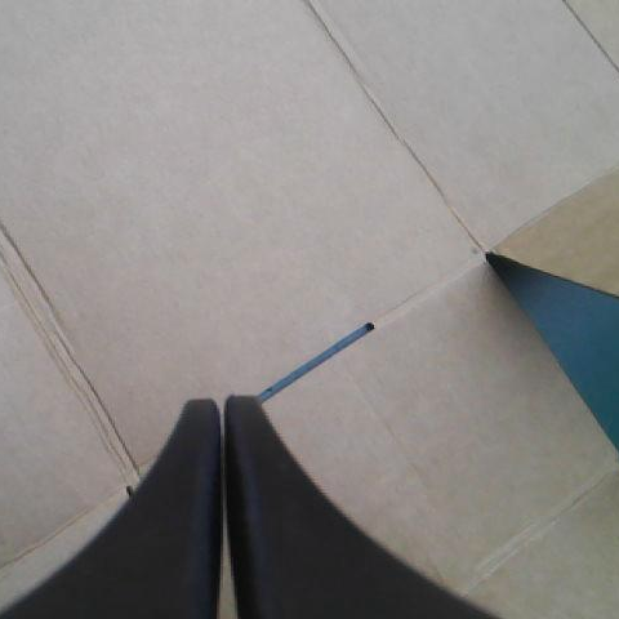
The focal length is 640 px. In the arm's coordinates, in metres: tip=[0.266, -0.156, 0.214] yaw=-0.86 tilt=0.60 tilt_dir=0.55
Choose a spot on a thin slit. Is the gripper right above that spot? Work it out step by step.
Thin slit: pixel (317, 361)
Spot straight below the gripper: (183, 436)
Gap right in the image ≈ 0.057 m
Gap up in the image ≈ 0.030 m
Image right, in the arm's axes = (cos(yaw), sin(yaw)) = (cos(-0.86), sin(-0.86)) = (0.652, -0.758)
Image up, in the arm's axes = (-sin(yaw), cos(yaw)) = (0.758, 0.652)
Move = gap right × image right + gap up × image up = 0.057 × (0.652, -0.758) + 0.030 × (0.758, 0.652) = (0.060, -0.024) m
Target = tip + move = (0.266, -0.156) + (0.060, -0.024) = (0.326, -0.180) m
Length of the move = √(0.060² + (-0.024)²) = 0.065 m
Lined up (within 0.02 m)? 0.065 ≥ 0.02, so no
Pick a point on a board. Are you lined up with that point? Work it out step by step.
Board: pixel (170, 194)
Spot straight below the gripper: (183, 436)
Gap right in the image ≈ -0.004 m
Gap up in the image ≈ 0.105 m
Image right, in the arm's axes = (cos(yaw), sin(yaw)) = (cos(-0.86), sin(-0.86)) = (0.652, -0.758)
Image up, in the arm's axes = (-sin(yaw), cos(yaw)) = (0.758, 0.652)
Move = gap right × image right + gap up × image up = -0.004 × (0.652, -0.758) + 0.105 × (0.758, 0.652) = (0.077, 0.071) m
Target = tip + move = (0.266, -0.156) + (0.077, 0.071) = (0.343, -0.085) m
Length of the move = √(0.077² + 0.071²) = 0.105 m
Lined up (within 0.02 m)? 0.105 ≥ 0.02, so no
